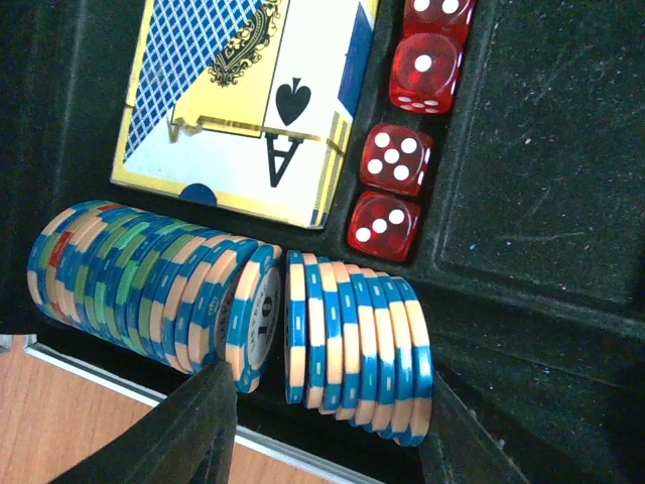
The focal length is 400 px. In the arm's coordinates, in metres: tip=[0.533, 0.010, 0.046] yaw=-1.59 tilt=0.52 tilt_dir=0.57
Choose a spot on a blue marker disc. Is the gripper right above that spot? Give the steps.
Blue marker disc: at (256, 303)
Spot straight below the gripper: (324, 387)
Offset right in the image ≈ -0.015 m
Offset up in the image ≈ 0.021 m
Image right, in the arm's axes = (cos(yaw), sin(yaw)) = (cos(-1.59), sin(-1.59)) = (-0.019, -1.000)
Image up, in the arm's axes = (-sin(yaw), cos(yaw)) = (1.000, -0.019)
Move = offset right × image right + offset up × image up = -0.015 × (-0.019, -1.000) + 0.021 × (1.000, -0.019) = (0.021, 0.015) m
Goal = tip + move = (0.533, 0.010) + (0.021, 0.015) = (0.554, 0.025) m
Distance to move = √(0.021² + 0.015²) = 0.026 m
Lined up (within 0.02 m)? 0.026 ≥ 0.02, so no
